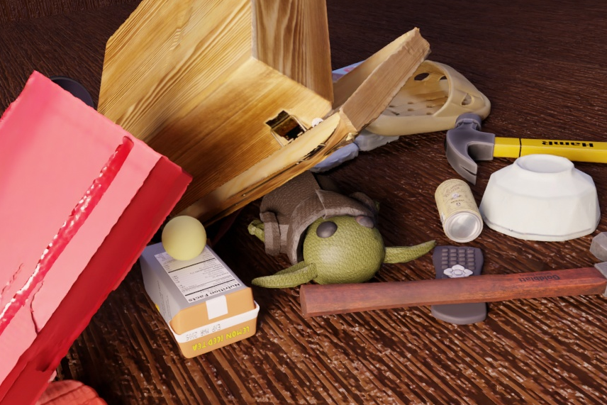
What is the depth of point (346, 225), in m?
0.595
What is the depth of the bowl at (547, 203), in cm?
67.8
